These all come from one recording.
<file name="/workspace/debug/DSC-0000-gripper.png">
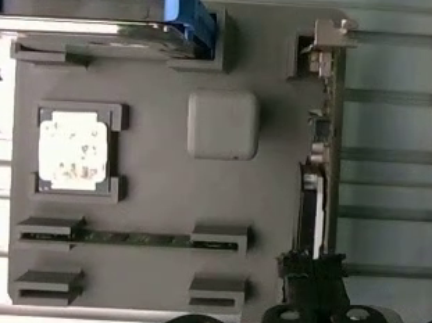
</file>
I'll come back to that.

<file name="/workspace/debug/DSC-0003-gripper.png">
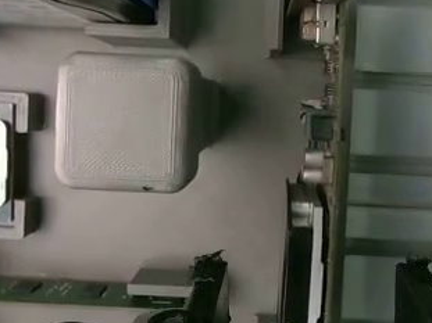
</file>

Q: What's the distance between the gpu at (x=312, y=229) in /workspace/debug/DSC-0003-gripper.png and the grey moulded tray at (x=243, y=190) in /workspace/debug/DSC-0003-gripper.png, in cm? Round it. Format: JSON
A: {"result_cm": 8}
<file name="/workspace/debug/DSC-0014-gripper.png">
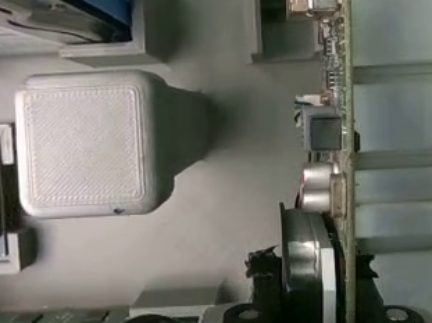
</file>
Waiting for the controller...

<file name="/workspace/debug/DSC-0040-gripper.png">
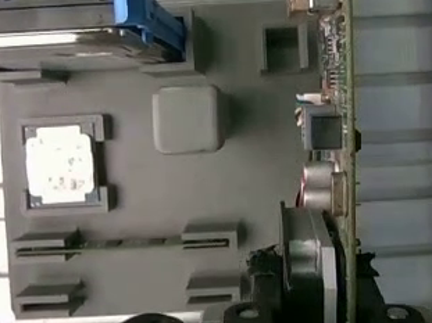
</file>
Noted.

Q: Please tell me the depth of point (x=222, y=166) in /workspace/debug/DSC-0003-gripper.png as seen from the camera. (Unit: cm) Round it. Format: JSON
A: {"result_cm": 26}
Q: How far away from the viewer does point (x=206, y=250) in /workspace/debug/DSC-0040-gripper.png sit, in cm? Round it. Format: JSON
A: {"result_cm": 38}
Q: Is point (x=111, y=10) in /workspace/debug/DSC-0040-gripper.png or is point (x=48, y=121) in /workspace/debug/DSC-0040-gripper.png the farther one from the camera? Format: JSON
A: {"result": "point (x=48, y=121) in /workspace/debug/DSC-0040-gripper.png"}
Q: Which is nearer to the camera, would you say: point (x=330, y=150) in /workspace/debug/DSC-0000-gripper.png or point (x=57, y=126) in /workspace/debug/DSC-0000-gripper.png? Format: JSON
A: {"result": "point (x=330, y=150) in /workspace/debug/DSC-0000-gripper.png"}
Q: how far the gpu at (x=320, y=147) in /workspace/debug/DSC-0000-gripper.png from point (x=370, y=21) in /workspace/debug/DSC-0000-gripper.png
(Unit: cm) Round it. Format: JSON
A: {"result_cm": 12}
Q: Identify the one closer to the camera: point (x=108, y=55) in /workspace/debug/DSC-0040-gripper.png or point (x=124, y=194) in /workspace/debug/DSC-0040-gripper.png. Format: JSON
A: {"result": "point (x=108, y=55) in /workspace/debug/DSC-0040-gripper.png"}
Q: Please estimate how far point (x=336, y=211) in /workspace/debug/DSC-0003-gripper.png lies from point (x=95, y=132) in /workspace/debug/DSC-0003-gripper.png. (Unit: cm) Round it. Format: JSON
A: {"result_cm": 10}
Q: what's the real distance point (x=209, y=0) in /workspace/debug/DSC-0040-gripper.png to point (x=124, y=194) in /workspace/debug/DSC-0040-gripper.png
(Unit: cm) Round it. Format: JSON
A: {"result_cm": 15}
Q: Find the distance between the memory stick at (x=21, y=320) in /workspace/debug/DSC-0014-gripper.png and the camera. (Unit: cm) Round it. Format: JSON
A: {"result_cm": 25}
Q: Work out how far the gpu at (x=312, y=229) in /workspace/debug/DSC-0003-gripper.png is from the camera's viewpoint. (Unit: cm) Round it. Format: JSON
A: {"result_cm": 18}
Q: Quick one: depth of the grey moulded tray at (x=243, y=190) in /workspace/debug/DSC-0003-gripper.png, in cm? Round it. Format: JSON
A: {"result_cm": 26}
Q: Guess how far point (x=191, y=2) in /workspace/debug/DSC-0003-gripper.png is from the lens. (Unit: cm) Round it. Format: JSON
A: {"result_cm": 25}
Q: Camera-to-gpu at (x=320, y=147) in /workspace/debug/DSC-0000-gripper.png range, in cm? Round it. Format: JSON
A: {"result_cm": 29}
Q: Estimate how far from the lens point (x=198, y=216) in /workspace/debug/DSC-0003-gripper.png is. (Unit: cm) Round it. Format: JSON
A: {"result_cm": 26}
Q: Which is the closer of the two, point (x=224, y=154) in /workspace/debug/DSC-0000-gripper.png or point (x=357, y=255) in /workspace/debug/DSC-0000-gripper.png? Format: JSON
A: {"result": "point (x=224, y=154) in /workspace/debug/DSC-0000-gripper.png"}
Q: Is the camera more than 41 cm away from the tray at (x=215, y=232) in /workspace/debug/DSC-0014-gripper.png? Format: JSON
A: {"result": false}
